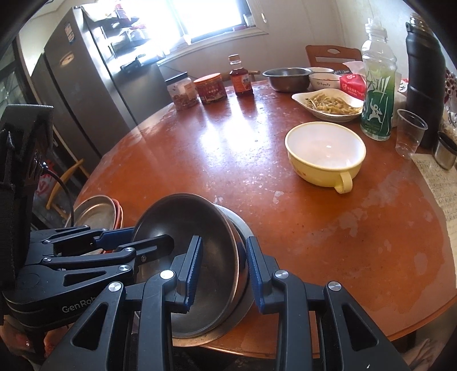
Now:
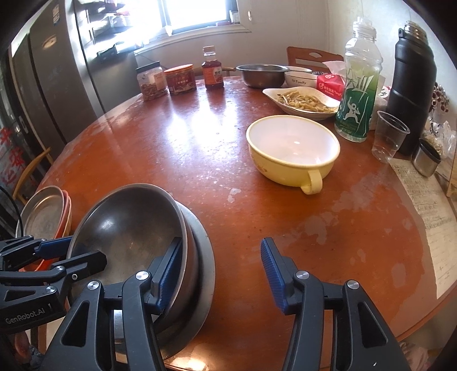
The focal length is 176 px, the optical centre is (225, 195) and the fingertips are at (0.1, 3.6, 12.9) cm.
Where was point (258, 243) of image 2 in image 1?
[301, 237]
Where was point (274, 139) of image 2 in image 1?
[309, 144]
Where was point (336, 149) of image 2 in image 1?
[362, 152]
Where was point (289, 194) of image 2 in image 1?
[325, 194]
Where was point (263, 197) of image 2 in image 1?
[303, 197]
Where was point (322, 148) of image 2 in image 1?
[350, 151]
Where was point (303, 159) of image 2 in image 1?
[335, 161]
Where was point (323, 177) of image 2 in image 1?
[352, 177]
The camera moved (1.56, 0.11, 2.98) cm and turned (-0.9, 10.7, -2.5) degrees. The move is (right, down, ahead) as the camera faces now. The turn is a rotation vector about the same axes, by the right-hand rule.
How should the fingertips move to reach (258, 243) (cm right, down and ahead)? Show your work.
Match in image 1: (301, 237)
Lens distortion: small
With the camera's turn undone = (301, 237) rotated by (0.9, -10.7, 2.5) degrees = (263, 234)
Parallax in y = 234 - 243 = -9 px, too small to triangulate
Depth: about 15.9 cm
Right of the camera: about 3.1 cm
Down from the camera: about 4.5 cm
From the fingertips = (right, down, depth) - fingertips = (3.1, 4.5, 15.9) - (0.1, 3.6, 12.9) = (3.0, 0.9, 3.0) cm
Between the fingers? no
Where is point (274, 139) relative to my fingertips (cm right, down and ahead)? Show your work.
Match in image 1: (309, 144)
Lens distortion: too large to triangulate
Depth: about 22.4 cm
Right of the camera: about 6.6 cm
Down from the camera: about -7.6 cm
From the fingertips = (right, down, depth) - fingertips = (6.6, -7.6, 22.4) - (0.1, 3.6, 12.9) = (6.5, -11.2, 9.5) cm
Between the fingers? no
